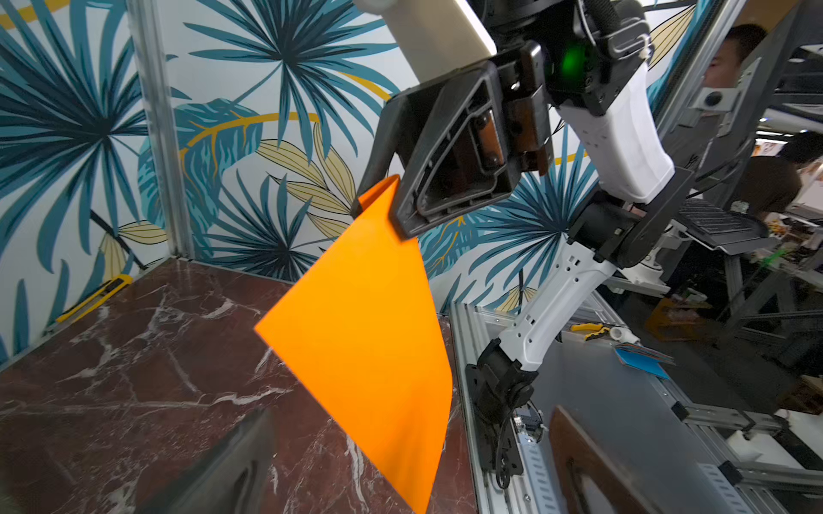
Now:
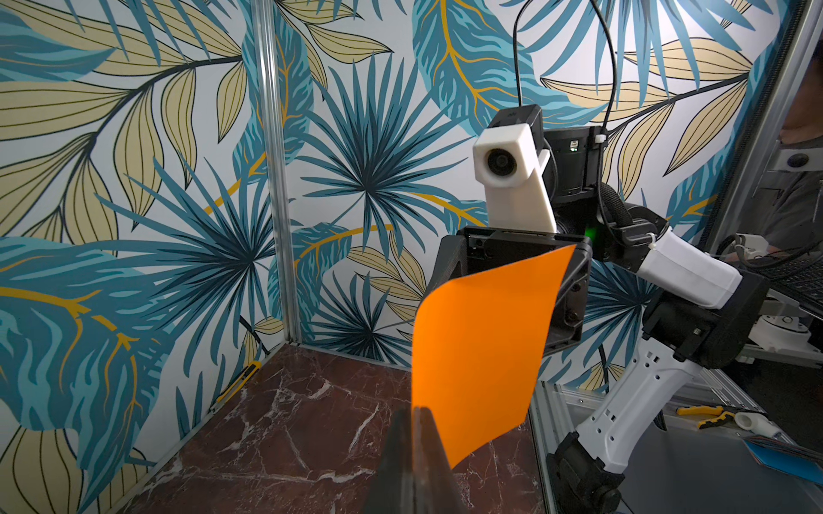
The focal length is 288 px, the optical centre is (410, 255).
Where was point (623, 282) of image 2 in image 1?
[550, 207]
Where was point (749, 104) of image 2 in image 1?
[689, 35]
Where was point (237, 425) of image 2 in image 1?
[92, 349]
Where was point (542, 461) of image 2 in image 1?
[461, 372]
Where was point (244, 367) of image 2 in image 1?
[104, 281]
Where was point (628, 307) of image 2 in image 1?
[550, 234]
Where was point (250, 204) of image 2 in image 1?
[95, 43]
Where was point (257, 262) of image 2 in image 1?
[117, 139]
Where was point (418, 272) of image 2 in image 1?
[347, 180]
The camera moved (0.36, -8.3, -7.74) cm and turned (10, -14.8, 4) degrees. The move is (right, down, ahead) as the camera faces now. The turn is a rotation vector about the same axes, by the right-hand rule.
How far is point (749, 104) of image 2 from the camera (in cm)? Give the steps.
In image 1: (689, 35)
Lens distortion: small, but non-square pixels can throw off triangulation
Estimated depth ≈ 53.7 cm
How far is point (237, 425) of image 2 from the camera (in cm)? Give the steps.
In image 1: (92, 349)
Lens distortion: small, but non-square pixels can throw off triangulation
Estimated depth ≈ 63.0 cm
